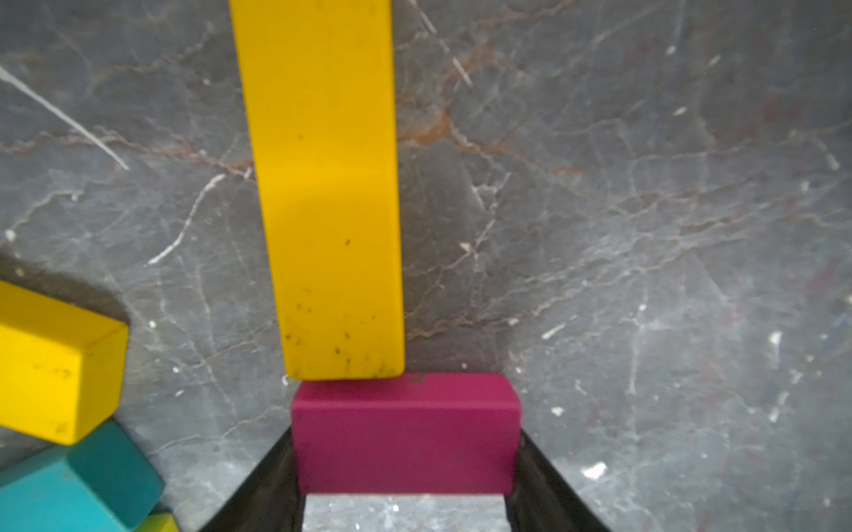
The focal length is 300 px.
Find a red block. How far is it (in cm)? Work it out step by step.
Location: (415, 433)
Edges: (292, 433), (519, 434)
Size in the image = sqrt((519 - 292)**2 + (434 - 433)**2) = 227 px
Real size ~ 5.8 cm
Distance from the camera = focal length * real size / size in the image = 300 * 5.8 / 227 = 7.7 cm
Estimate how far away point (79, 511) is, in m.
0.085
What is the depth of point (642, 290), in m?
0.084
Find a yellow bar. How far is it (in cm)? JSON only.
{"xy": [315, 50], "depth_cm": 5.5}
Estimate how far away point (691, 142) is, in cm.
7.5
